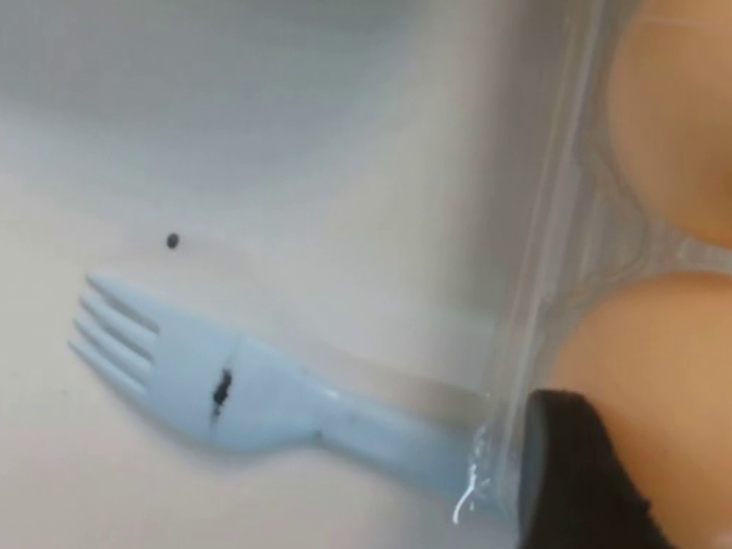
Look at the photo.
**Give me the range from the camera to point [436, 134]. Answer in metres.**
Looks like 0.168 m.

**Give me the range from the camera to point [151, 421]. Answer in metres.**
Looks like 0.199 m.

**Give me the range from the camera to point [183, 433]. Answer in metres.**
Looks like 0.198 m.

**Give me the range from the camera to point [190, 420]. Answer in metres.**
Looks like 0.185 m.

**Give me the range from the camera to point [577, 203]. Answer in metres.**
Looks like 0.160 m.

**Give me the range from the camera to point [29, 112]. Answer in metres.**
Looks like 0.190 m.

